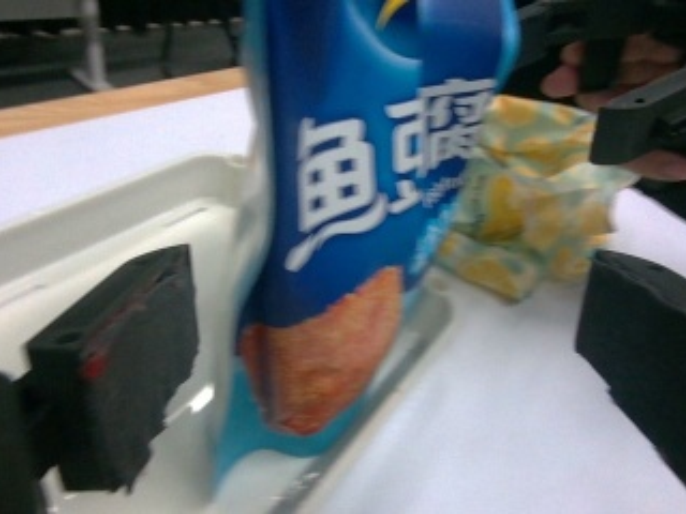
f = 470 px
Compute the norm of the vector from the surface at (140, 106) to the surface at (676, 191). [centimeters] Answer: Approximately 46.4cm
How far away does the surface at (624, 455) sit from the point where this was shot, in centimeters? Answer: Approximately 25.8cm
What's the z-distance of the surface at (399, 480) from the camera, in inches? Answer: Approximately 8.6in
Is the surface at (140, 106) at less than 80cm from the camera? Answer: Yes
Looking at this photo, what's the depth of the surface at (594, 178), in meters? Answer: Approximately 0.393m
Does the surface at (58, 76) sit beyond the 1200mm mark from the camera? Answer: Yes
